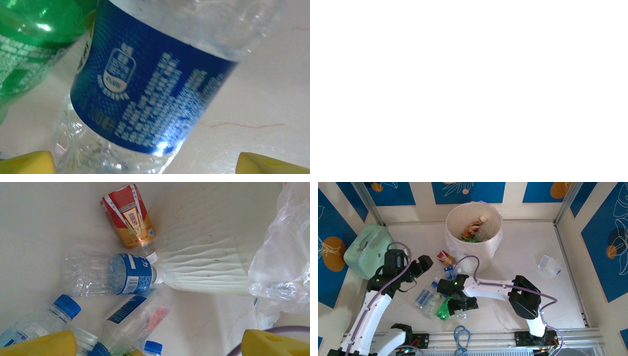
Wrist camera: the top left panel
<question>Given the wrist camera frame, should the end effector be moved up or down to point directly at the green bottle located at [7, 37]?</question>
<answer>up</answer>
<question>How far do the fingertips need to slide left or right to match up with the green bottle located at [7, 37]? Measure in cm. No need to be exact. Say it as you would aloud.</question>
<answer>left four centimetres</answer>
